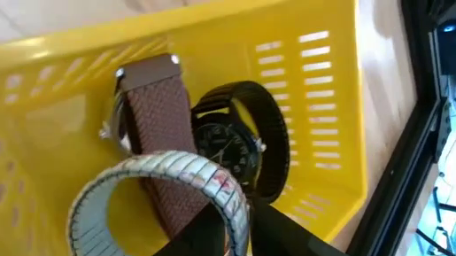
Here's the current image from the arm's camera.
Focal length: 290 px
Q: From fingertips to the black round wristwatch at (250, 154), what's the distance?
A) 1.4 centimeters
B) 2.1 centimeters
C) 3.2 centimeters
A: C) 3.2 centimeters
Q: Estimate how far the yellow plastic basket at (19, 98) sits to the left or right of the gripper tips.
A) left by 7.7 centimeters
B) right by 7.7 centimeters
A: A) left by 7.7 centimeters
